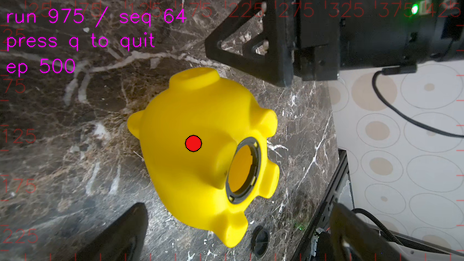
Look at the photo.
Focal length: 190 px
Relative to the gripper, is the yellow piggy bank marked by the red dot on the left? Yes
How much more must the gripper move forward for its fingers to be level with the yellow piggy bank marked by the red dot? 0.025 metres or so.
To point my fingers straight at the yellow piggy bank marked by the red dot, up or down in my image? Camera frame says up.
